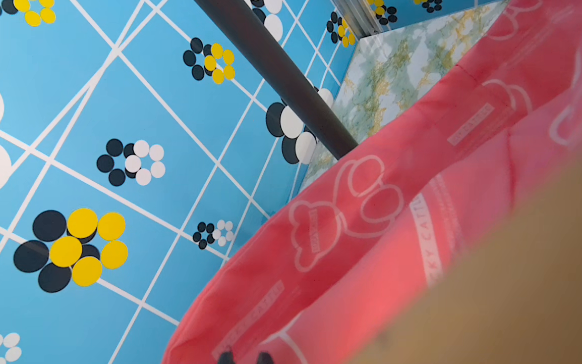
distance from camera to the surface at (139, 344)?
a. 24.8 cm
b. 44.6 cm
b.
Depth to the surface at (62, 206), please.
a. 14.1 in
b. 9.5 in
a.
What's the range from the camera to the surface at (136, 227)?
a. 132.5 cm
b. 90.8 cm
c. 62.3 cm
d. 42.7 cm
d.
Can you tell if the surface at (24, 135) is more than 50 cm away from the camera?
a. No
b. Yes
a.
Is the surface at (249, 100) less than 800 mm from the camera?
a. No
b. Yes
b.
